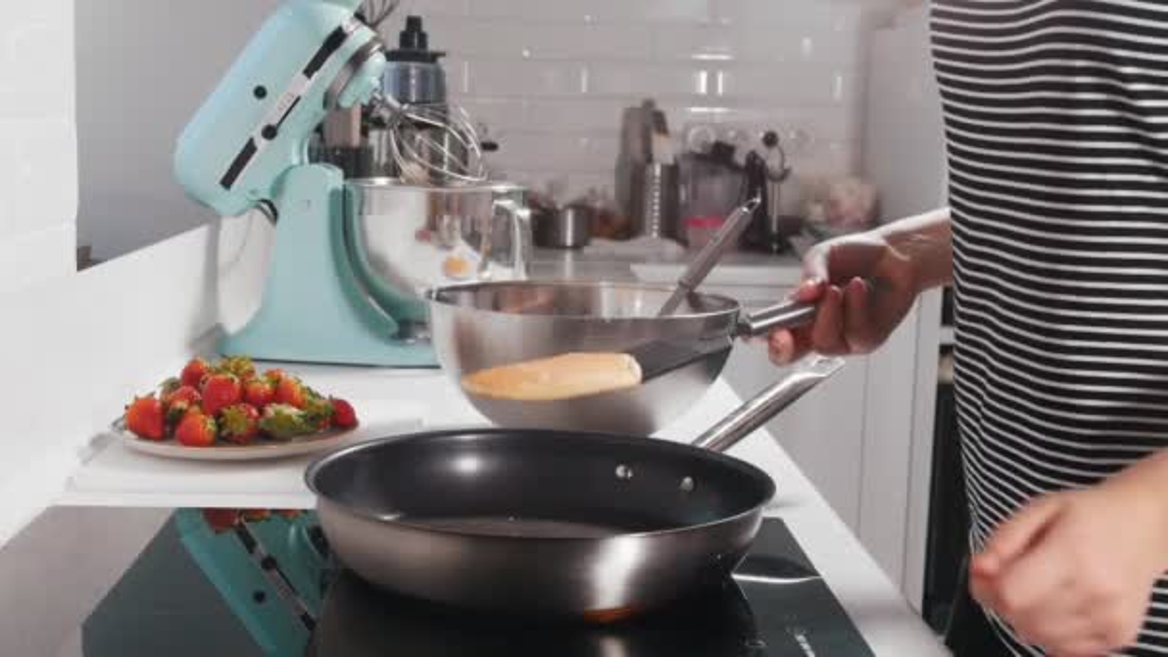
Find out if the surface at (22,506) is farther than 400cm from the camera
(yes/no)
No.
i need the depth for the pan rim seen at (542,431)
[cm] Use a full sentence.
Measured from the camera, the pan rim seen at (542,431) is 156.5cm away.
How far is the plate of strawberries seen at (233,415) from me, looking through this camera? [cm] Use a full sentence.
The plate of strawberries seen at (233,415) has a depth from the camera of 177.7cm.
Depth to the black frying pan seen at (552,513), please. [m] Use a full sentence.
The black frying pan seen at (552,513) appears at a camera distance of 1.558m.
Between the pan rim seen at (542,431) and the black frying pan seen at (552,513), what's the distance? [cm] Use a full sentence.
The vector from the pan rim seen at (542,431) to the black frying pan seen at (552,513) has a length of 5.6cm.
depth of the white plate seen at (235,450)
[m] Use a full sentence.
The estimated depth of the white plate seen at (235,450) from the camera is 1.756m.
